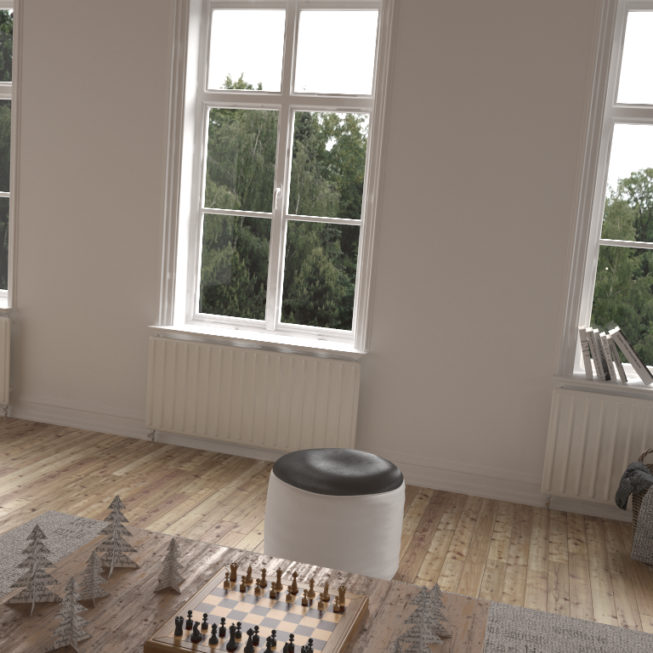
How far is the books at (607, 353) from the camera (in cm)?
366.1
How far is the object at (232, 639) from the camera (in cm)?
171.8
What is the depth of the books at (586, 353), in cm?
369.1
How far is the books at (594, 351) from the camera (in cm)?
366.9
